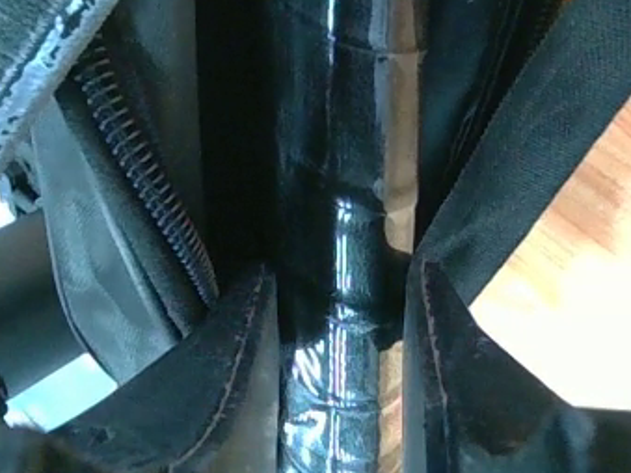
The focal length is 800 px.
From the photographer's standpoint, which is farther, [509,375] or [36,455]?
[509,375]

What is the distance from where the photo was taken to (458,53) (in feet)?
0.42

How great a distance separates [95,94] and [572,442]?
2.88 inches

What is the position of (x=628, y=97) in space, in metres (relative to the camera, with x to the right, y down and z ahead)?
(0.051, -0.023, 0.128)

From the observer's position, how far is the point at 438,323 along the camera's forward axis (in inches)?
4.20

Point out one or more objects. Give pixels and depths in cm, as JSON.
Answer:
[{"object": "black bag strap", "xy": [620, 30], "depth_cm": 12.1}, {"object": "glossy black taped racket handle", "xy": [341, 218], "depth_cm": 12.1}]

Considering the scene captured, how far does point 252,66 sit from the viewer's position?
0.386 ft

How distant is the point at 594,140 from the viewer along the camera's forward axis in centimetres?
13.6

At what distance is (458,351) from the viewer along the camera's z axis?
9.7 cm

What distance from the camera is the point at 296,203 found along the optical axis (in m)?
0.12

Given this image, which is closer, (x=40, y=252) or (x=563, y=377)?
(x=563, y=377)

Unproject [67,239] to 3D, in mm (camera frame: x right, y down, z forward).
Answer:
(-38, 0, 124)

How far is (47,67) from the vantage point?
8.2cm

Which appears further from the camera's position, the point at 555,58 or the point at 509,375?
the point at 555,58

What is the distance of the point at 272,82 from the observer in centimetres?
11.6

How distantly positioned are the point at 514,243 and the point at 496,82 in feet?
0.12

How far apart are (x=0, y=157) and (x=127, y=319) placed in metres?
0.05
